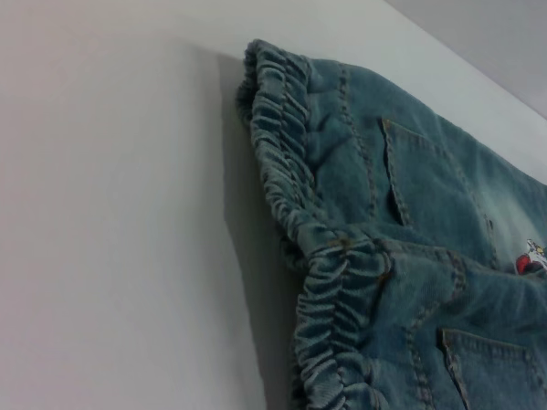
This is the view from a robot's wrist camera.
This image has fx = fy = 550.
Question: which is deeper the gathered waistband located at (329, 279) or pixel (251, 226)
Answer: Pixel (251, 226).

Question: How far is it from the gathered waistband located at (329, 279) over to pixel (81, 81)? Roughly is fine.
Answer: Approximately 14 centimetres.

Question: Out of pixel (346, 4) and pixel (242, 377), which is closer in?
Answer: Pixel (242, 377).

